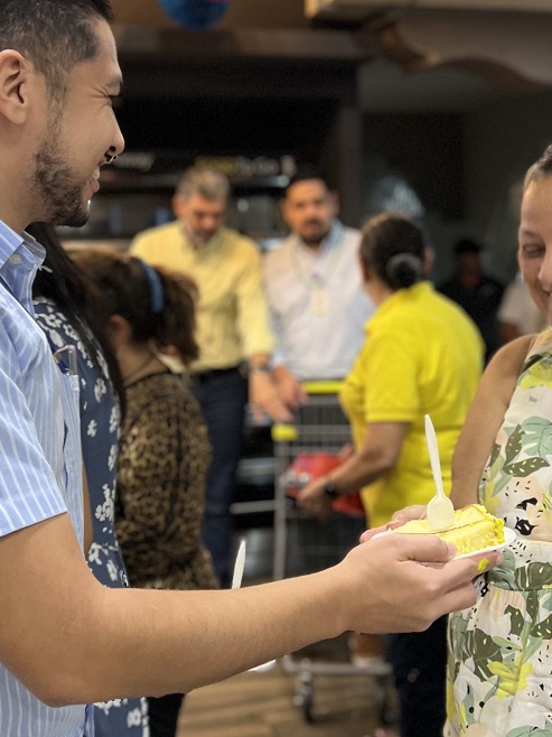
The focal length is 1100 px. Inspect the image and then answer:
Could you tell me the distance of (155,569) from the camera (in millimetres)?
2174

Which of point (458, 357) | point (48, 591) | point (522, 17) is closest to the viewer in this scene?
point (48, 591)

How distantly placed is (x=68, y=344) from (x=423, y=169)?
8382 mm

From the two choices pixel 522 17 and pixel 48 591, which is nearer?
pixel 48 591

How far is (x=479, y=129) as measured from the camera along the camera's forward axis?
376 inches

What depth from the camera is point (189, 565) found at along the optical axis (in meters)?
2.23

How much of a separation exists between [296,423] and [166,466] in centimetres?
228

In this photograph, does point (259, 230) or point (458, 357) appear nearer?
point (458, 357)

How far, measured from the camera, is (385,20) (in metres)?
5.31

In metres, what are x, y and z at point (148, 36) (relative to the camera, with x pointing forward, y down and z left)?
(5.17, -1.54, 0.59)

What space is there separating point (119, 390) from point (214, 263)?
318 cm

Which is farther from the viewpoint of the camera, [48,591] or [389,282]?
[389,282]

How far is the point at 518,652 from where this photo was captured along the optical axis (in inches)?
57.3

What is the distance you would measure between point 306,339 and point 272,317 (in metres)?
0.20

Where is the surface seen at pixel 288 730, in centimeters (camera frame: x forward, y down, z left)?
(377, 125, -4)

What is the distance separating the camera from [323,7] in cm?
525

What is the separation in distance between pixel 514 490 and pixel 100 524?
2.26ft

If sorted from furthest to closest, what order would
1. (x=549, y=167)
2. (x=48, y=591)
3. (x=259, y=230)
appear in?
(x=259, y=230) → (x=549, y=167) → (x=48, y=591)

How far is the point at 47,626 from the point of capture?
896 mm

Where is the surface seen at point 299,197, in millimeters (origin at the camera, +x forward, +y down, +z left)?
(4815, -744, -105)

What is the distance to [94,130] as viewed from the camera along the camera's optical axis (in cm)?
105

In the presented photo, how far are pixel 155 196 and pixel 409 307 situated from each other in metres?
3.83

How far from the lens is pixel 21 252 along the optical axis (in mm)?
1057
